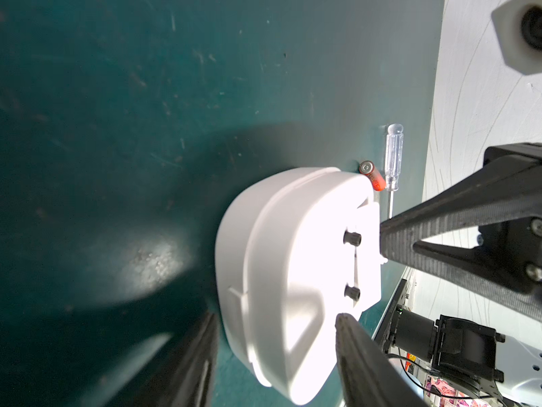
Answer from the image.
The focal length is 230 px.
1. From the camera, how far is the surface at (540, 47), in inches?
3.2 in.
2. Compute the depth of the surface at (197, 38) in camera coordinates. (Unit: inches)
About 3.0 in from the camera.
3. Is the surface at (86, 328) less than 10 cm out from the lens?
Yes
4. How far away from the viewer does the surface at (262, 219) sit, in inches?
That's 3.3 in.
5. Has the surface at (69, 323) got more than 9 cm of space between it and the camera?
No
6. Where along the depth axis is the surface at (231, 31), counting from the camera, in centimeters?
Maybe 8.5 cm.
